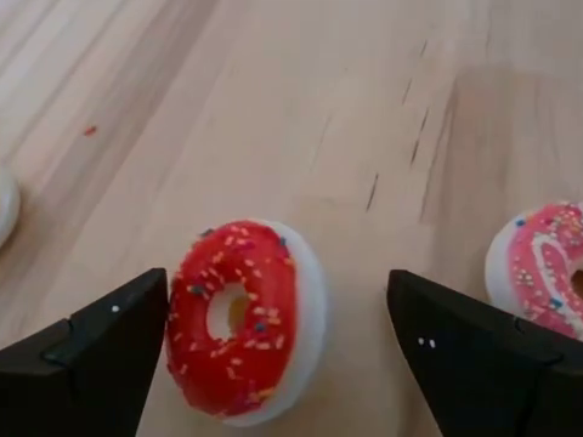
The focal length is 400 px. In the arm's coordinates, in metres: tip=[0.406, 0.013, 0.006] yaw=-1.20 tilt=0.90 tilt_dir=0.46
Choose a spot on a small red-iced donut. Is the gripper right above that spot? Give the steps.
Small red-iced donut: at (243, 363)
Where the gripper would land: (281, 291)
Error right in the picture ≈ -0.010 m
Error up in the picture ≈ -0.022 m
Picture right, in the arm's axes = (cos(yaw), sin(yaw)) = (cos(-1.20), sin(-1.20)) = (0.362, -0.932)
Picture up, in the arm's axes = (-sin(yaw), cos(yaw)) = (0.932, 0.362)
Move = error right × picture right + error up × picture up = -0.010 × (0.362, -0.932) + (-0.022) × (0.932, 0.362) = (-0.024, 0.001) m
New position = tip + move = (0.406, 0.013) + (-0.024, 0.001) = (0.382, 0.014) m
Distance to move = √((-0.024)² + 0.001²) = 0.024 m
Lined up (within 0.02 m)? 0.024 ≥ 0.02, so no
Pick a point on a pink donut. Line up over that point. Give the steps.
Pink donut: at (566, 238)
Where the gripper would land: (281, 291)
Error right in the picture ≈ 0.073 m
Error up in the picture ≈ 0.007 m
Picture right, in the arm's axes = (cos(yaw), sin(yaw)) = (cos(-1.20), sin(-1.20)) = (0.362, -0.932)
Picture up, in the arm's axes = (-sin(yaw), cos(yaw)) = (0.932, 0.362)
Move = error right × picture right + error up × picture up = 0.073 × (0.362, -0.932) + 0.007 × (0.932, 0.362) = (0.033, -0.066) m
New position = tip + move = (0.406, 0.013) + (0.033, -0.066) = (0.439, -0.053) m
Distance to move = √(0.033² + (-0.066)²) = 0.074 m
Lined up before moving (within 0.02 m)? 0.074 ≥ 0.02, so no
